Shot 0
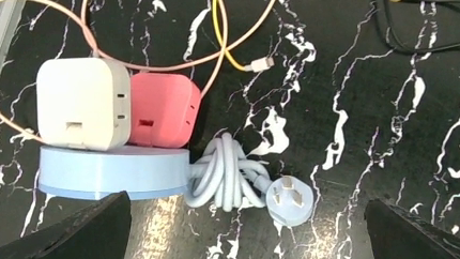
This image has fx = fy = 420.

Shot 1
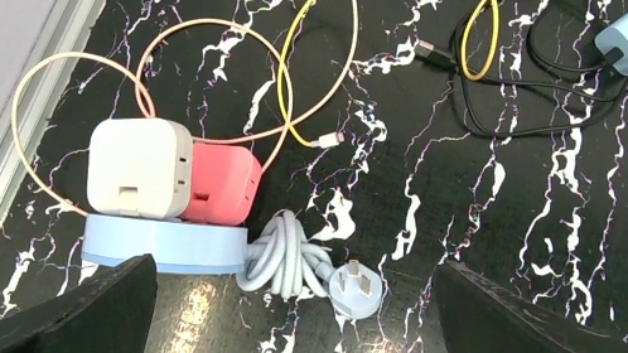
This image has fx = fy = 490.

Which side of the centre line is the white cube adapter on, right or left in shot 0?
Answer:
Left.
